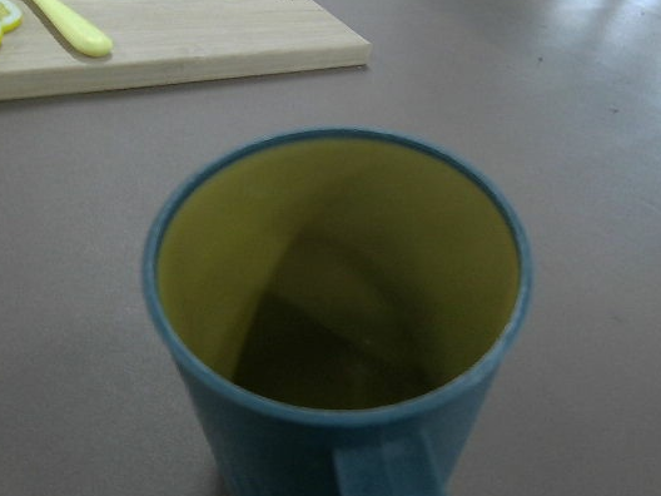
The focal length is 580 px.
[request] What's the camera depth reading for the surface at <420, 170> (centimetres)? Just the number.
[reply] 15.3
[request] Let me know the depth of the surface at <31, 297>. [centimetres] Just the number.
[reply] 22.5
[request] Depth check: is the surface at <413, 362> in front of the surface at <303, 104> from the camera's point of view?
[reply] Yes.
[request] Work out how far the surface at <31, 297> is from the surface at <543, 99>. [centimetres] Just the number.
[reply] 41.4
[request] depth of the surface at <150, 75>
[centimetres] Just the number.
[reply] 35.6
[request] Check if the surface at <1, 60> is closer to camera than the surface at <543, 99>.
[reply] Yes.
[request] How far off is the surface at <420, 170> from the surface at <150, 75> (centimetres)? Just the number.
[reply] 25.6
